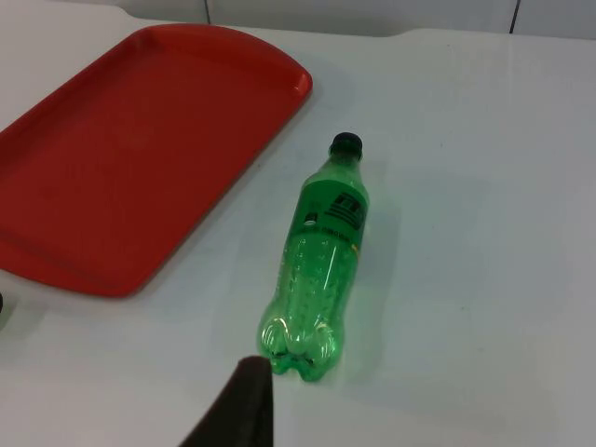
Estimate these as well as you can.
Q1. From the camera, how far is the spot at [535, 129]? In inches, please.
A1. Approx. 23.3 inches

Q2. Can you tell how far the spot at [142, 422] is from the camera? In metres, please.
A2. Approx. 0.409 metres

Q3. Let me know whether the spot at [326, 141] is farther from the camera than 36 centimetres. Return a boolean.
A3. True

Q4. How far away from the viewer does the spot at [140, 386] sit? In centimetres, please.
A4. Approx. 42.7 centimetres

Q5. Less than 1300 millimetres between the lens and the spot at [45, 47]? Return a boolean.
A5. True

